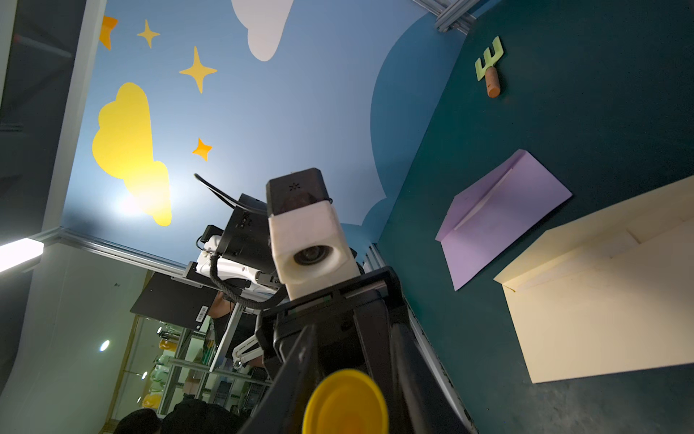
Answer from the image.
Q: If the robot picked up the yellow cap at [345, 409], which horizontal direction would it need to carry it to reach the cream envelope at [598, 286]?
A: Right
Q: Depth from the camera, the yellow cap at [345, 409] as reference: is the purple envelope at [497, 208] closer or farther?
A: Farther
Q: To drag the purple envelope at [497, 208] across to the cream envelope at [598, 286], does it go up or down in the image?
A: Down
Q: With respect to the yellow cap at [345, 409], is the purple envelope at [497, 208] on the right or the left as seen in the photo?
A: Right
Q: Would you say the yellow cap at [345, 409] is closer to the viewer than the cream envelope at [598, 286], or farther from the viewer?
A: Closer
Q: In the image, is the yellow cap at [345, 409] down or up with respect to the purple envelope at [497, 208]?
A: Down
